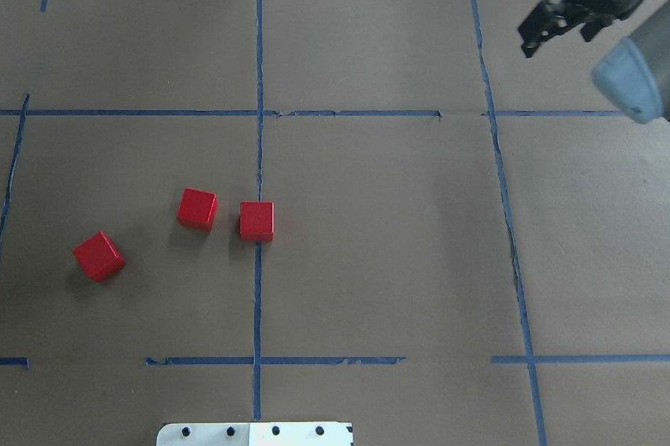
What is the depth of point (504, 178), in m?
0.857
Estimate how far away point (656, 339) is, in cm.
77.1
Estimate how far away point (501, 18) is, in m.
0.972
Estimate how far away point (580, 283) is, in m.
0.796
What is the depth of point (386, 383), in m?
0.748
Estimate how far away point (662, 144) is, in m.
0.888
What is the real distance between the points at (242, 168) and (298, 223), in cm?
13.0
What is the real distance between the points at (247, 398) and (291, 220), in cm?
26.8
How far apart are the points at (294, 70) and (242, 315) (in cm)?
43.2
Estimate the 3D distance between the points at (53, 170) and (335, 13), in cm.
56.9
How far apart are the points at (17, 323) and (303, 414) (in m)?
0.435
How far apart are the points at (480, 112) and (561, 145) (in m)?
0.144
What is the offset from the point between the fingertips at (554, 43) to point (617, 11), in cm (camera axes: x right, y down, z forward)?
0.3, -0.5, -12.7
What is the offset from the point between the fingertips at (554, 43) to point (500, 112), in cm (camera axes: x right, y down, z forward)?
-0.1, 7.6, 17.0
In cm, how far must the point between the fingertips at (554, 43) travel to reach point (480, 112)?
19.0
